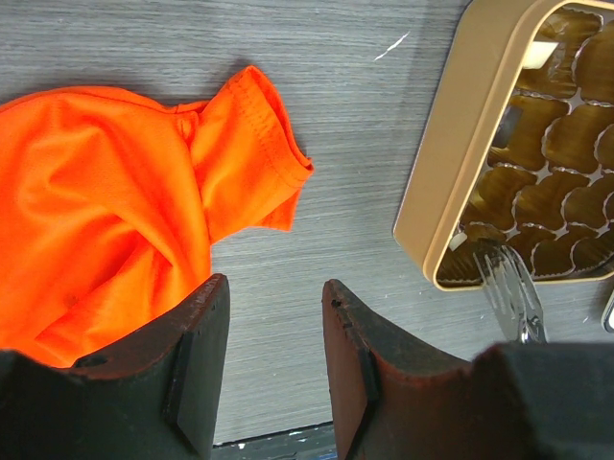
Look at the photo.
### Does the orange cloth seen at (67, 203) sit on the left-hand side of the gripper in this picture? Reply YES or NO.
YES

### find the forward offset of the orange cloth from the fingertips along the gripper's axis
(Unit: cm)
about 7.3 cm

